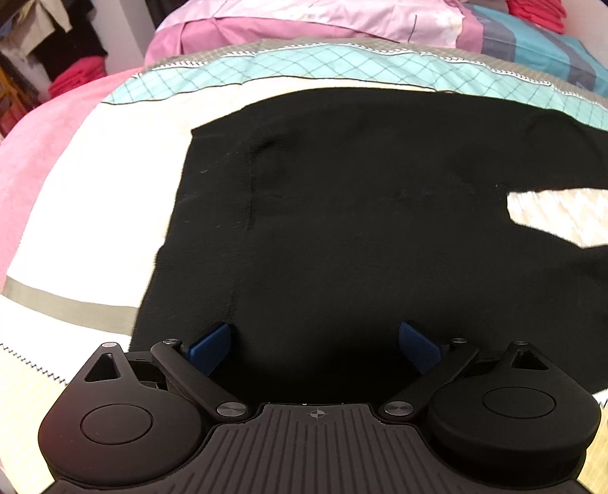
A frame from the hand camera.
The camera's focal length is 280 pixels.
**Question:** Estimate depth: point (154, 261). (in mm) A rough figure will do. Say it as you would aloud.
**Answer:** One hundred eighty-nine millimetres.

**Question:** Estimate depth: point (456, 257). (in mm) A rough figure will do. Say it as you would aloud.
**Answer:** One hundred sixty-two millimetres.

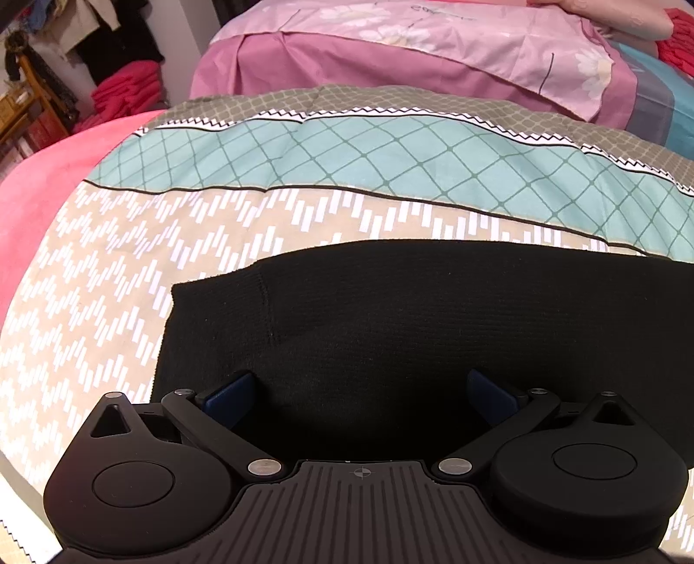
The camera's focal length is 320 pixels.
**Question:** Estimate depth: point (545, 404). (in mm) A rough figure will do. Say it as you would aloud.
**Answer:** Eighty-six millimetres.

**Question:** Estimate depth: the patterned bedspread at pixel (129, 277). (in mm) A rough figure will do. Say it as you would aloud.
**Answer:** One hundred ninety millimetres.

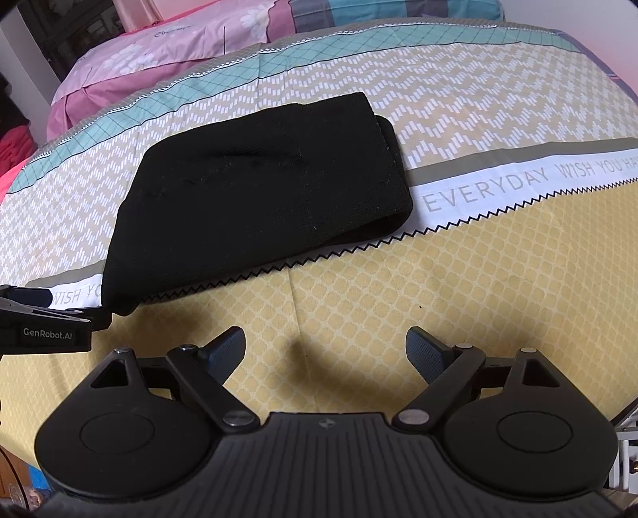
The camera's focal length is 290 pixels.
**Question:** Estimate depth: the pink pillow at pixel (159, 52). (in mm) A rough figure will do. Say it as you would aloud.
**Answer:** Seven hundred seven millimetres.

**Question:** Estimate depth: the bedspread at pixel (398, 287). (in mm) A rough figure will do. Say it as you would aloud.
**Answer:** Two hundred ten millimetres.

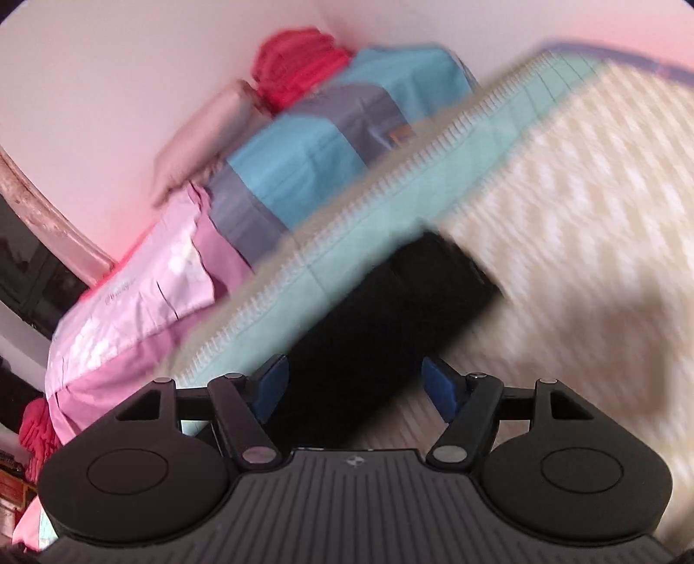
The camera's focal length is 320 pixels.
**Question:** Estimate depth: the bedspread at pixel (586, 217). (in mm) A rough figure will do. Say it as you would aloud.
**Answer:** One hundred eighty-three millimetres.

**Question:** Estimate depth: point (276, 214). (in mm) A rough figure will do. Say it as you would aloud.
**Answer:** Seven hundred sixty millimetres.

